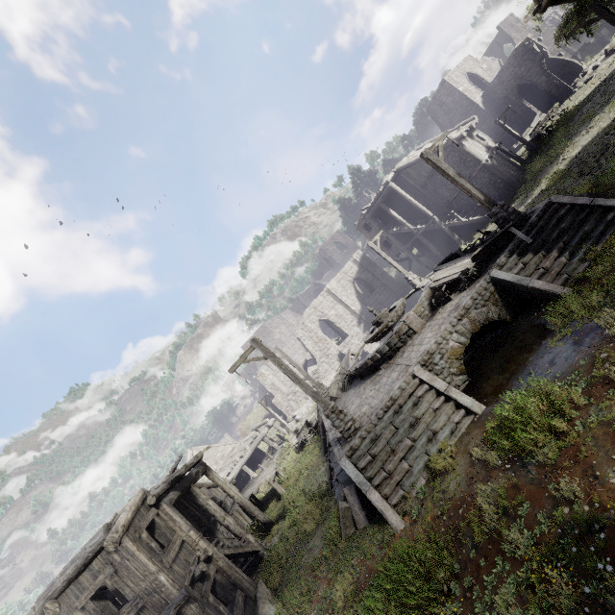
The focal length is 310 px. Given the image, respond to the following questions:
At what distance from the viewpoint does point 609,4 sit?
19.5 meters

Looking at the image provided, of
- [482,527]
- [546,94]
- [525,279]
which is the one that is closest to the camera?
[482,527]

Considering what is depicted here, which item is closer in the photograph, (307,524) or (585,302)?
(585,302)

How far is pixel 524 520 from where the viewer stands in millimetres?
5207

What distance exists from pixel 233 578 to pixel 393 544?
672 cm

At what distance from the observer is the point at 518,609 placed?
435 centimetres

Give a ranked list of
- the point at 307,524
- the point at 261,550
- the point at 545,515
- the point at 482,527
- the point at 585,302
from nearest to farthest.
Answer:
the point at 545,515 → the point at 482,527 → the point at 585,302 → the point at 307,524 → the point at 261,550

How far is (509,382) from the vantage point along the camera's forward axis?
8.20 metres

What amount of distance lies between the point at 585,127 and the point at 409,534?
2628cm

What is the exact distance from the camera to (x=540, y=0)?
12.3 meters

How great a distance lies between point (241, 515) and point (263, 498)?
426 cm

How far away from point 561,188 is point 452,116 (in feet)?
84.1

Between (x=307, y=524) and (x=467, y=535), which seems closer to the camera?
(x=467, y=535)

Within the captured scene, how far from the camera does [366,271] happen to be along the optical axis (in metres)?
37.8

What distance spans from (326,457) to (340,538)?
24.4 ft

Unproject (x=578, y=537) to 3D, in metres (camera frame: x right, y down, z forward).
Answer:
(3.82, 3.25, 4.34)

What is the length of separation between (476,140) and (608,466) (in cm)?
2910

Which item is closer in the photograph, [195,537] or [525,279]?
[525,279]

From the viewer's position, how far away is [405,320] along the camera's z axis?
13.1m

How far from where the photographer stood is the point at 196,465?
1520 centimetres

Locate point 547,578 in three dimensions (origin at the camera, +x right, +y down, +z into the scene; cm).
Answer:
(325, 367, 417)

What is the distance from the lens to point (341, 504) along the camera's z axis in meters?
9.48

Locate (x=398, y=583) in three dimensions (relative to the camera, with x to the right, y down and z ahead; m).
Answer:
(1.80, 5.48, 6.10)
